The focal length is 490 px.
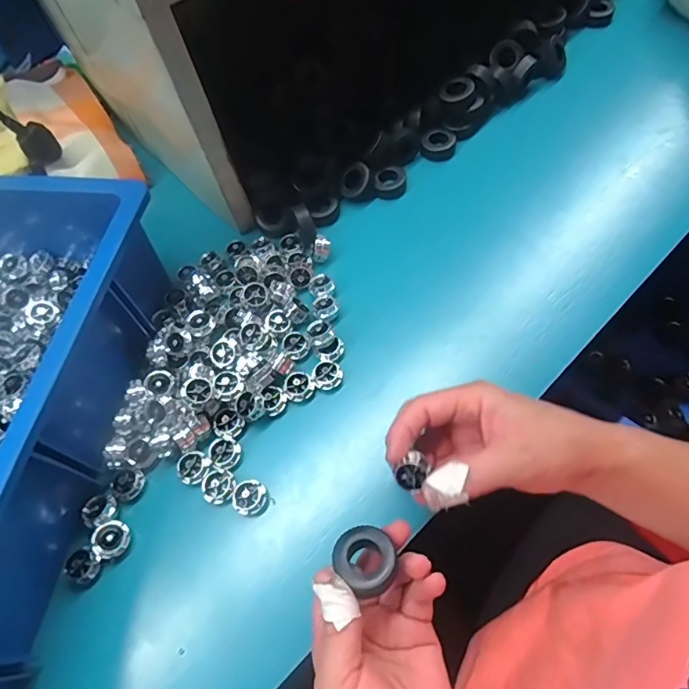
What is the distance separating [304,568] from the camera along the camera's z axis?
346mm

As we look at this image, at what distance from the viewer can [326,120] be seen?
53.5cm

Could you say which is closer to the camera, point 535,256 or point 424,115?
point 535,256

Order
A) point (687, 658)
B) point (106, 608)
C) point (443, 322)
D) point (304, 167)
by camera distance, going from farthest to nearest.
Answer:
1. point (304, 167)
2. point (443, 322)
3. point (106, 608)
4. point (687, 658)

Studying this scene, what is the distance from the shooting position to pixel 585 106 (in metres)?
0.543

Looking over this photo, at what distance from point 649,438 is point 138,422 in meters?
0.370

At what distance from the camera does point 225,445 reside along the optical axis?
0.389 m

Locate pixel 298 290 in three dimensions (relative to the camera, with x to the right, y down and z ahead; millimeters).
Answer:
(-43, -50, 458)

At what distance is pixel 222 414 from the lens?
39.8 cm

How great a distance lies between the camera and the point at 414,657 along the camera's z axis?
0.287 meters

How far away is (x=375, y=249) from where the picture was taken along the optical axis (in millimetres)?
481

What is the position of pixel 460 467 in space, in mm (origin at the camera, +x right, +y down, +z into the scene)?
(67, 71, 283)

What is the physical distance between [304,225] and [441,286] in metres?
0.141

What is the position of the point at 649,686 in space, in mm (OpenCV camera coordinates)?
(142, 159, 229)

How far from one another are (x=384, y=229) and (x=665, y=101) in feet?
1.130

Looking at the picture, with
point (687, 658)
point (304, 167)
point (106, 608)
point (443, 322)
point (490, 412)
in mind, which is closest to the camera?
point (687, 658)

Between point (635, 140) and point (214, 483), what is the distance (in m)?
0.532

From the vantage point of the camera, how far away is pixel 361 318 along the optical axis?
1.456ft

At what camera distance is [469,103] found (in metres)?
0.539

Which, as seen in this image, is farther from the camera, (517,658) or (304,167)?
(304,167)

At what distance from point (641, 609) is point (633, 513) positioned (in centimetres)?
6.7

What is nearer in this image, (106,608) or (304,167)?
(106,608)

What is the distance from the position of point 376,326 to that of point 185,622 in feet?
0.888
